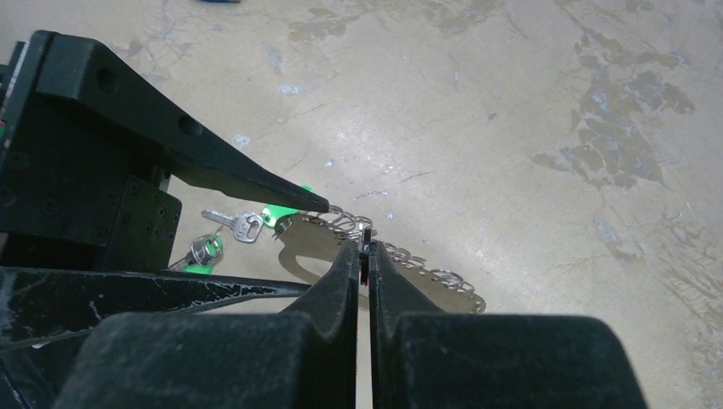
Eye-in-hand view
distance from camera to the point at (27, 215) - 10.9 centimetres.
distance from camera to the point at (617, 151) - 33.4 centimetres.
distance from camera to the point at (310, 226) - 20.0 centimetres.
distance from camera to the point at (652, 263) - 30.3 centimetres.
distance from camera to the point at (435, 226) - 31.1 centimetres.
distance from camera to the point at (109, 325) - 3.4 centimetres.
